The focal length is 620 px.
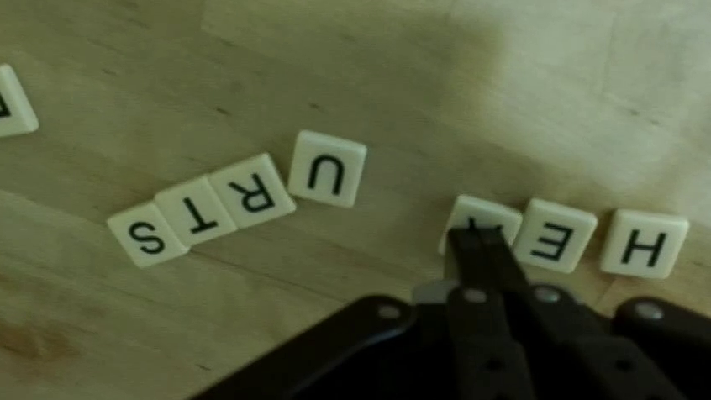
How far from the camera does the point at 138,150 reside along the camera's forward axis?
0.570 feet

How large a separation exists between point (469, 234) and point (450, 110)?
0.032 m

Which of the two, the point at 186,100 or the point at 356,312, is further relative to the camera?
the point at 186,100

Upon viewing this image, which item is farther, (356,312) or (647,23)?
(647,23)

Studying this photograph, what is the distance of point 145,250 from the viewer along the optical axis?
0.185m

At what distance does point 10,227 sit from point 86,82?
61 mm

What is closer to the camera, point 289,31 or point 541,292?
point 541,292

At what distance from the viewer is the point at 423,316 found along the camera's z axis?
0.420 ft

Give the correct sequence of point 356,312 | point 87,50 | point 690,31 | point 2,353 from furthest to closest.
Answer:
1. point 2,353
2. point 87,50
3. point 690,31
4. point 356,312

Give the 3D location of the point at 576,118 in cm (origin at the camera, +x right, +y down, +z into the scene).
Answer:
(5.5, -2.0, 15.4)

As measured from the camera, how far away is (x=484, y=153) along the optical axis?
0.529 ft

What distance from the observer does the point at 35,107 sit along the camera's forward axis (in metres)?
0.171

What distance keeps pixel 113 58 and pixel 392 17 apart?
73 millimetres

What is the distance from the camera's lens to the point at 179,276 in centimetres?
19.5

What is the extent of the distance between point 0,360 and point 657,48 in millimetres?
235

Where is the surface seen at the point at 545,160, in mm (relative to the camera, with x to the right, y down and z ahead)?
(49, -10, 160)

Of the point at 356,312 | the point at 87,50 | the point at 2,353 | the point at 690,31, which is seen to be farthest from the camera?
the point at 2,353

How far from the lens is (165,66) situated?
16.0 centimetres

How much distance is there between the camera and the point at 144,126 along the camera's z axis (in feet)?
0.556

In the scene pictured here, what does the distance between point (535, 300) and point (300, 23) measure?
8.5 centimetres

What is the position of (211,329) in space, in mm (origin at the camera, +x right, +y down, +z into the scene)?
(-48, 43, 205)

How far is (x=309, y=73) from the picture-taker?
156 millimetres

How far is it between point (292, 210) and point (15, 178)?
0.084m
